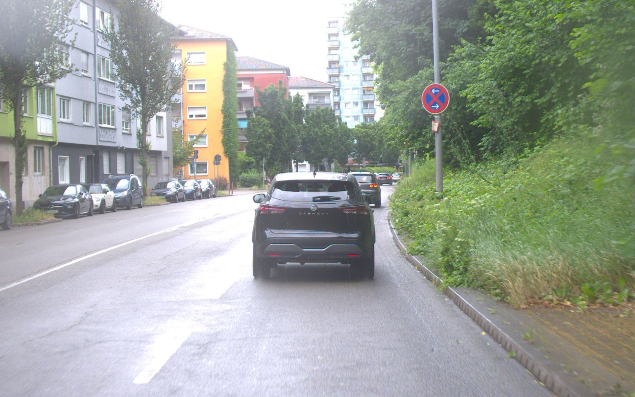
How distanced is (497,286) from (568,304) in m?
1.45

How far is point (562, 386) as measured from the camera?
8.08 m

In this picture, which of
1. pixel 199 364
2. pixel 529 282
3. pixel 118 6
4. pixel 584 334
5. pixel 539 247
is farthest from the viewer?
pixel 118 6

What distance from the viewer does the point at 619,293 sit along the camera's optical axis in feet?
38.9

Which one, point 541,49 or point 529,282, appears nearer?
point 529,282

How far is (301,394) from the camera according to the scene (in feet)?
26.8

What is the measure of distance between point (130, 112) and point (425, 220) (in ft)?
178

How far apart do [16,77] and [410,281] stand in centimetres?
2904

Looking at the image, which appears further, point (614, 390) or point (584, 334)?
point (584, 334)

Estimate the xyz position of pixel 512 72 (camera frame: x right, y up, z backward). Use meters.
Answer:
(4.72, 2.90, -27.14)

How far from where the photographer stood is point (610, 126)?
21.3 metres

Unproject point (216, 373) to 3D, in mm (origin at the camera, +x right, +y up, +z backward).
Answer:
(-794, -1427, -9121)

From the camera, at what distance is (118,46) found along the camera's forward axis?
235 feet

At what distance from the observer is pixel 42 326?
39.3ft

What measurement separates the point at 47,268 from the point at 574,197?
8.63 metres

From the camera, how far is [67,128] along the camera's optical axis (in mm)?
60137

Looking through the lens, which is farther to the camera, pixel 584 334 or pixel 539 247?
pixel 539 247

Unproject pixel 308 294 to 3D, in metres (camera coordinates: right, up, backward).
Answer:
(-0.10, -1.35, -15.44)

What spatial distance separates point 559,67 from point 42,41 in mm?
22388

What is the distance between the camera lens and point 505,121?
2649cm

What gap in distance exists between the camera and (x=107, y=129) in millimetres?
69022

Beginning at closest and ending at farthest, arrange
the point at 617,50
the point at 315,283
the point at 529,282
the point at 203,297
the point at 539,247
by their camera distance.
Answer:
the point at 529,282
the point at 539,247
the point at 203,297
the point at 315,283
the point at 617,50

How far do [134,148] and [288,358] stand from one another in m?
68.8
